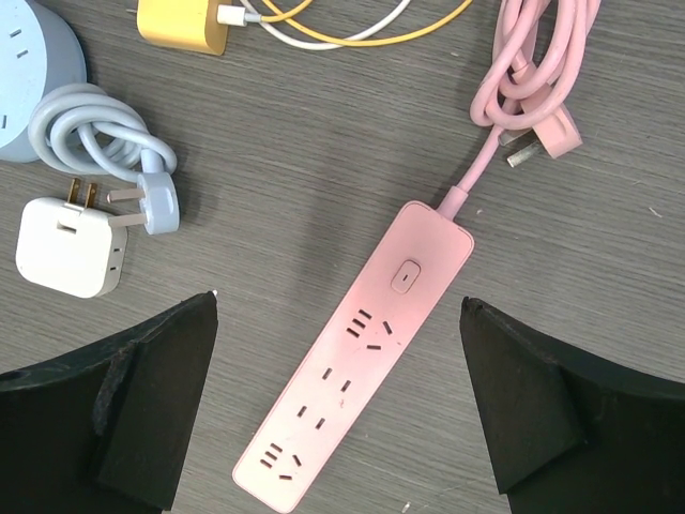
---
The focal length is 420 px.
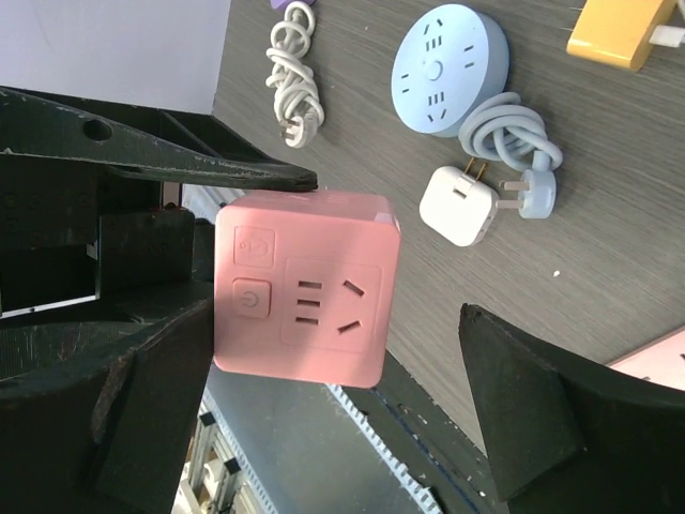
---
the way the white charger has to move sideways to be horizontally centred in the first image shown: right.
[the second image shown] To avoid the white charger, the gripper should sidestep left.
